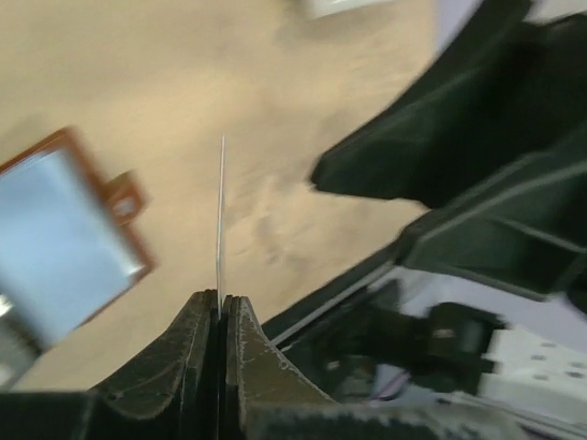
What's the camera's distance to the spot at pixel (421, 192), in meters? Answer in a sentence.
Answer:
Looking through the camera, the spot at pixel (421, 192) is about 0.22m away.
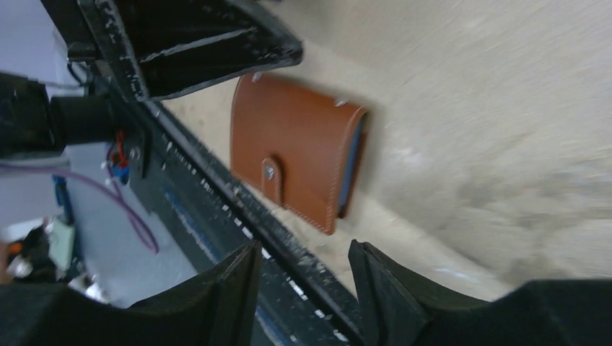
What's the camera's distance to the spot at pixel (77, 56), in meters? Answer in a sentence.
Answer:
Looking through the camera, the spot at pixel (77, 56) is about 0.13m away.
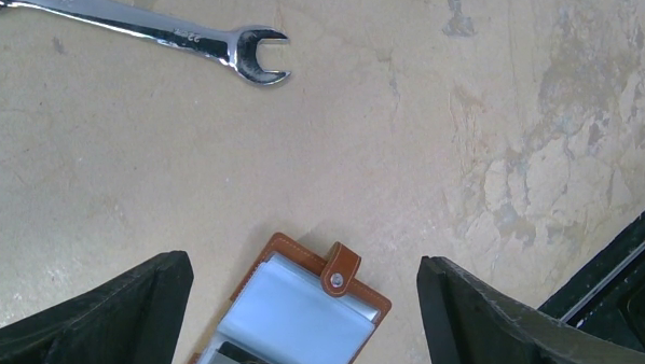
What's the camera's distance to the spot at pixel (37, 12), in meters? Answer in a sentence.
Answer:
Looking through the camera, the spot at pixel (37, 12) is about 0.29m away.
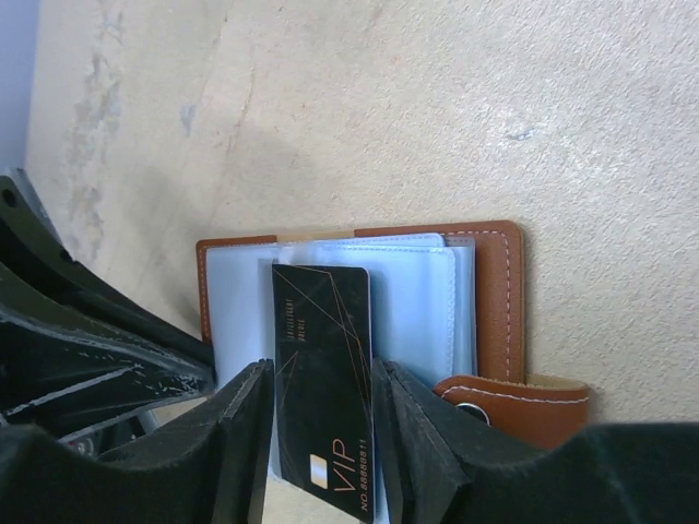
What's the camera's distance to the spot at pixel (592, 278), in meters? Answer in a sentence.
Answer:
Looking through the camera, the spot at pixel (592, 278) is about 0.12m away.
